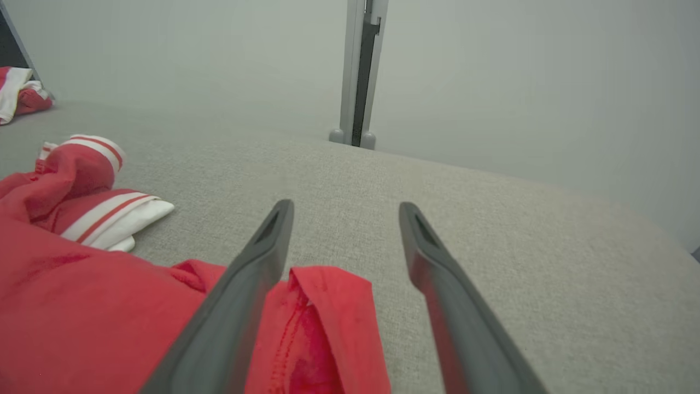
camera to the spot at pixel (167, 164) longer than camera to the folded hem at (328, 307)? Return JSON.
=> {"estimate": true}
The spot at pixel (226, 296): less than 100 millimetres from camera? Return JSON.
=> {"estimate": true}
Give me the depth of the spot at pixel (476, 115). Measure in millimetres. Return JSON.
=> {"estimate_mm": 618}
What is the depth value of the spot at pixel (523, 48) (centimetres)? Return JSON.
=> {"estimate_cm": 52.5}
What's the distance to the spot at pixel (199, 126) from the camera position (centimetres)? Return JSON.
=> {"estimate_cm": 39.4}
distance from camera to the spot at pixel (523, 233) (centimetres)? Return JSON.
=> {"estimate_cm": 25.4}
